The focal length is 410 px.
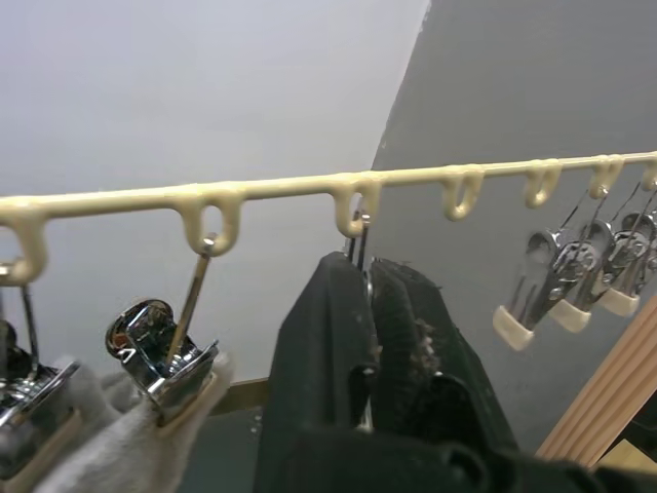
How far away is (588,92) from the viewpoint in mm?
528

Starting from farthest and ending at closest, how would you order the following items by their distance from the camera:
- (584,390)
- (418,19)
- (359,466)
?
(418,19), (584,390), (359,466)

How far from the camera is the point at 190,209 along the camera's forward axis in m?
0.096

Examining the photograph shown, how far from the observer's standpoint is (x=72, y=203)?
3.48 inches

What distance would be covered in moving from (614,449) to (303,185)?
0.464 metres

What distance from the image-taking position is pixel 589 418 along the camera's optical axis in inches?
15.97

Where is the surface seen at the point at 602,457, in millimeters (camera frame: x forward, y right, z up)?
(389, 268, -207)

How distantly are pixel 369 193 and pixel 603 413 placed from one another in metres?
0.431

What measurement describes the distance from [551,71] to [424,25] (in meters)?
0.286

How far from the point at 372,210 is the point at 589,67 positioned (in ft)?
1.880

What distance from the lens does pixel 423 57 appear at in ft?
2.536

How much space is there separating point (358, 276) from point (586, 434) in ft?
1.508

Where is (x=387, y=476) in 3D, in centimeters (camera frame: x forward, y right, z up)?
(4.6, 0.7, -2.7)

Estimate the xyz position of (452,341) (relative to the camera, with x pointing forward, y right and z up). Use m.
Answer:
(0.069, 0.022, -0.017)

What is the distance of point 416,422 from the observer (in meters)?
0.065

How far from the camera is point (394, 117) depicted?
33.91 inches

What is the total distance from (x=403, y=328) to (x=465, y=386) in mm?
14

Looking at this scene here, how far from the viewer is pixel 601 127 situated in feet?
1.688

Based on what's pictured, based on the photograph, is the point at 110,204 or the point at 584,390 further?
the point at 584,390

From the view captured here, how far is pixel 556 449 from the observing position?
444 mm

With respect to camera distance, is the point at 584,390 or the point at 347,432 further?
the point at 584,390

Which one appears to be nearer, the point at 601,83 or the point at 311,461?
the point at 311,461

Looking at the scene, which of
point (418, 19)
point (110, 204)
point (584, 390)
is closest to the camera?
point (110, 204)
